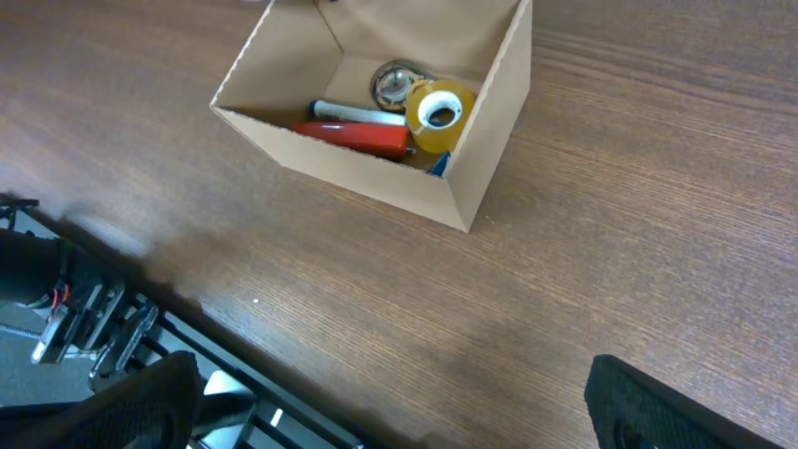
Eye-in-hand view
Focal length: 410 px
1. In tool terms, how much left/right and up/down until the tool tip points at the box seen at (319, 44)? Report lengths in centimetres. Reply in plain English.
Jog 7.1 cm to the left and 6.7 cm up.
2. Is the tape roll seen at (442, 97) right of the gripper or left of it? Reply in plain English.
My answer: right.
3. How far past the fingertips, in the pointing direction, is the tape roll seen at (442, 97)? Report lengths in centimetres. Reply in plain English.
Something like 26.0 cm.
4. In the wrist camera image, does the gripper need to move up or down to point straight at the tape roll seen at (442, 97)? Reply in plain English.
The answer is up.
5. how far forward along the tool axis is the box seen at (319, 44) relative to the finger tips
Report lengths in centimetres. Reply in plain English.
Estimated 32.8 cm.
